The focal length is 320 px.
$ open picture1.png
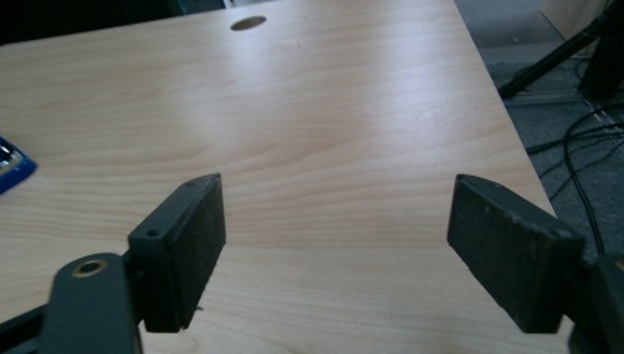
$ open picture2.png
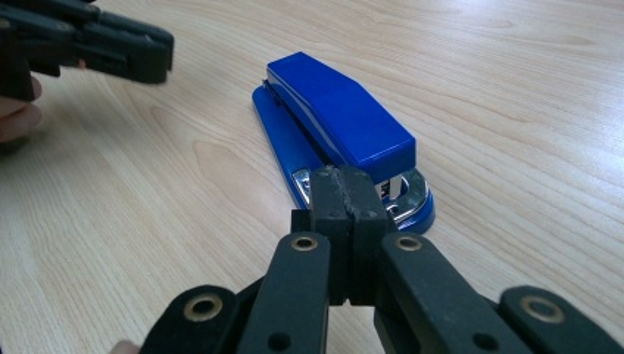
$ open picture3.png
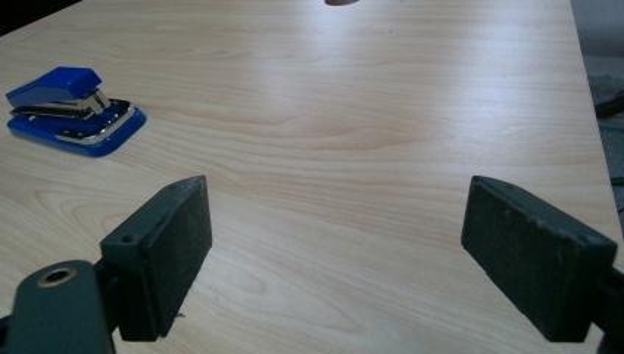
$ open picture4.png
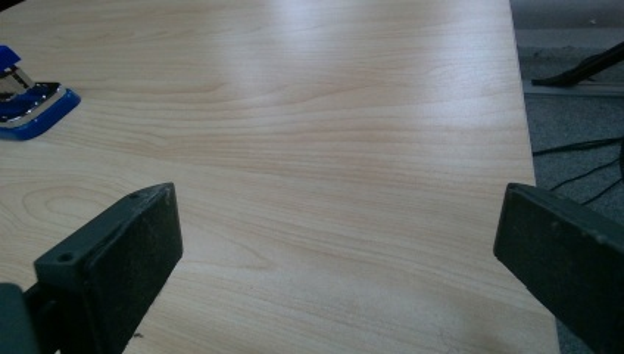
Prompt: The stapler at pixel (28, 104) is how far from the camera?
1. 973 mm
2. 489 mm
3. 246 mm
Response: 3. 246 mm

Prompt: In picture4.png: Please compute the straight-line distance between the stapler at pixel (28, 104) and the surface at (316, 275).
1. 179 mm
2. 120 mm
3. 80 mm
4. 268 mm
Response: 4. 268 mm

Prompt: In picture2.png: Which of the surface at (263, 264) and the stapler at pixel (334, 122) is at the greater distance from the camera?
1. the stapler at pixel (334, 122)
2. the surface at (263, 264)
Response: 2. the surface at (263, 264)

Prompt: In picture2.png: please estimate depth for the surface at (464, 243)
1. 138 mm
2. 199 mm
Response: 1. 138 mm

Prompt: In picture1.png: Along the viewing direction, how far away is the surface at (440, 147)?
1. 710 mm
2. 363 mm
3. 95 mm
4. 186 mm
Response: 4. 186 mm

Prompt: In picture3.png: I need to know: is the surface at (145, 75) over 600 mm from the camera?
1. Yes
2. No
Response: 2. No

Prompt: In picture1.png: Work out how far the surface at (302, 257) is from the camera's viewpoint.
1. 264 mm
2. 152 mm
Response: 2. 152 mm

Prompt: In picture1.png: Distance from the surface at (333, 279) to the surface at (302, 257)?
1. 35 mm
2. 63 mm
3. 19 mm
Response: 3. 19 mm

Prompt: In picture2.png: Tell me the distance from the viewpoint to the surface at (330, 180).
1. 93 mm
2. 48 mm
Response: 1. 93 mm

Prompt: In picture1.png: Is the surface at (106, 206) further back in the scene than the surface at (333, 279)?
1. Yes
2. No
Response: 1. Yes

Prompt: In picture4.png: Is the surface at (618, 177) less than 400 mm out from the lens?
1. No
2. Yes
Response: 1. No

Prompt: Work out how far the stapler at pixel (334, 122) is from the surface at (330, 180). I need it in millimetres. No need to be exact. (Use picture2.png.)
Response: 19 mm

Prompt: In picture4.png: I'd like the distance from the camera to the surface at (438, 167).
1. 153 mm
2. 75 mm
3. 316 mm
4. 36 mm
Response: 1. 153 mm

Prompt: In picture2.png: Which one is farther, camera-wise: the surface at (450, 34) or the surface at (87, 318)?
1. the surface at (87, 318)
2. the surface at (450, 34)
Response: 2. the surface at (450, 34)

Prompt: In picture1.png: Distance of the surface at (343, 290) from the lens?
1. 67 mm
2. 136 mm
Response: 2. 136 mm

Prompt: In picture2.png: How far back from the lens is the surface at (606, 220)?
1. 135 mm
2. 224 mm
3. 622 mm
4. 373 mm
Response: 1. 135 mm

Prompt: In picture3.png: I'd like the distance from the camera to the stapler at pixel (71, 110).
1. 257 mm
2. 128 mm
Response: 1. 257 mm

